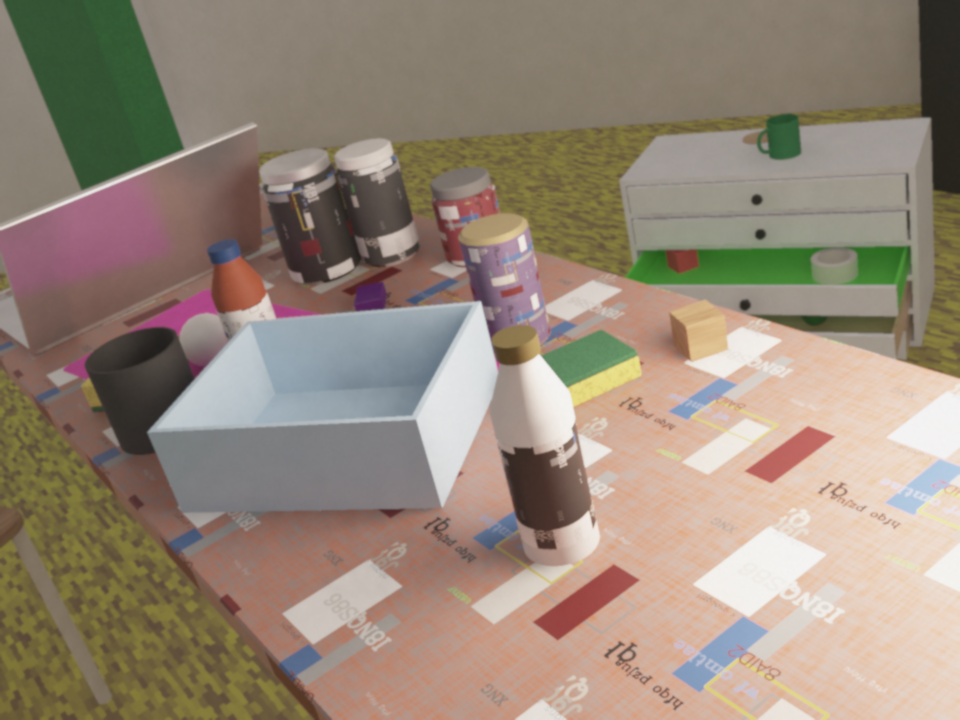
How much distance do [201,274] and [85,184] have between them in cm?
217.7

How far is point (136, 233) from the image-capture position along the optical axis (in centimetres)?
127.9

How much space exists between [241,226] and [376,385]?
1.549 feet

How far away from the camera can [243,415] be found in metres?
1.005

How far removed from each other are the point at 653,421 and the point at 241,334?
1.298 feet

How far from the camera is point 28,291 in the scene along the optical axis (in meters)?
1.224

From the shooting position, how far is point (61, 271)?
123.8 cm

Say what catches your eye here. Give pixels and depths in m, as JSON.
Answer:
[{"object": "bin", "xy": [332, 387], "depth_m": 1.040}, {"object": "laptop", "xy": [128, 240], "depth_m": 1.278}]

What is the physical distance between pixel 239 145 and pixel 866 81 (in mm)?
3462

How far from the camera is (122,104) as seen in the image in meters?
2.662

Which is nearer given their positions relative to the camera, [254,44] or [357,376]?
[357,376]

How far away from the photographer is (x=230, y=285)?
40.88 inches

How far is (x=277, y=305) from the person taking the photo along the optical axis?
1.268m

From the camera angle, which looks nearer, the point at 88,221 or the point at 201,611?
the point at 88,221

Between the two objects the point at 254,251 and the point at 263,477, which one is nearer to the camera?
the point at 263,477

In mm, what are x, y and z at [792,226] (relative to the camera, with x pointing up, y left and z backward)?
(322, -755, -2598)

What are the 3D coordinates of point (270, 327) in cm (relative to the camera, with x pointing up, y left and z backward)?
(3.1, 19.9, -102.2)

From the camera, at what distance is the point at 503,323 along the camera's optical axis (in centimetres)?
101.1
